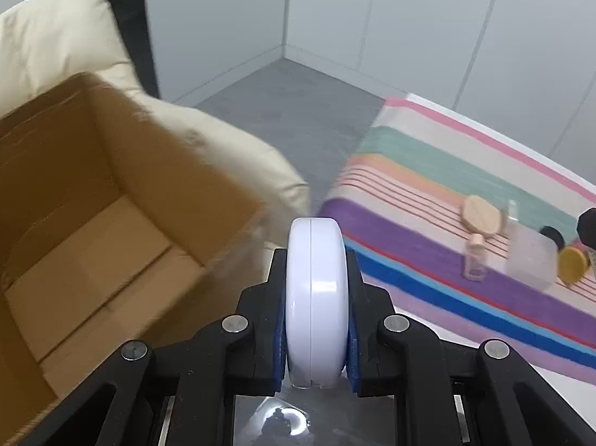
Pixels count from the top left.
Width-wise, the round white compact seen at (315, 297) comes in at 16 mm.
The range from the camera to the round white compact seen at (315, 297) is 81 mm.
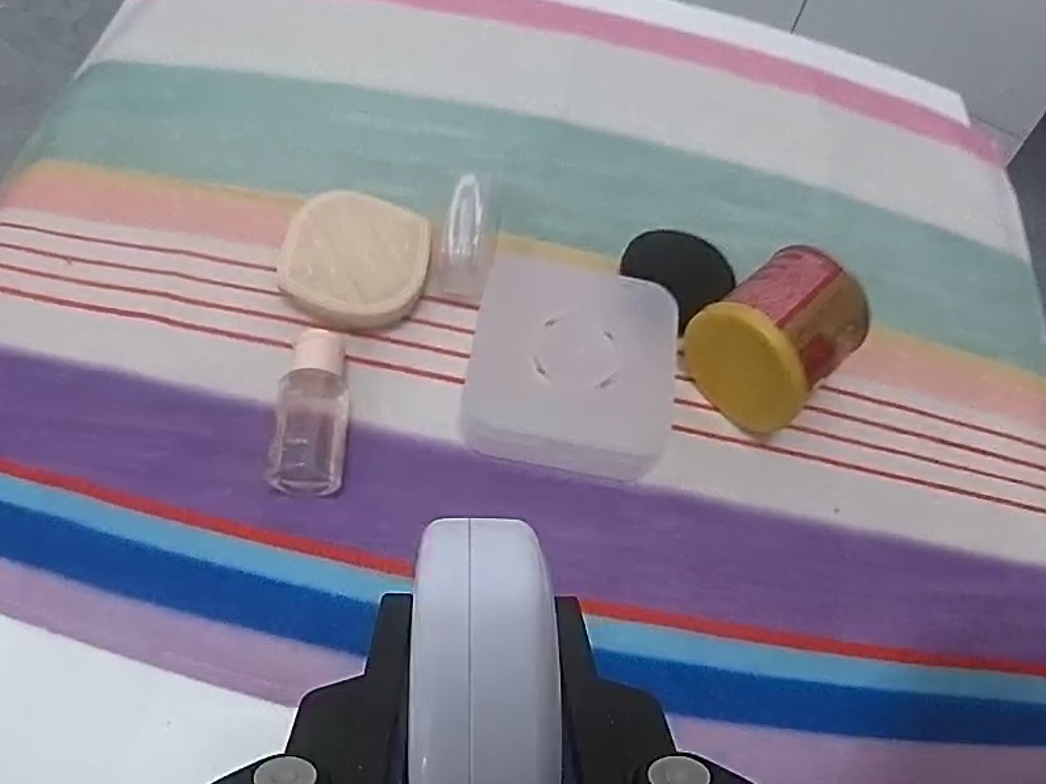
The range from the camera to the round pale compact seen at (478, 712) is 78 mm.
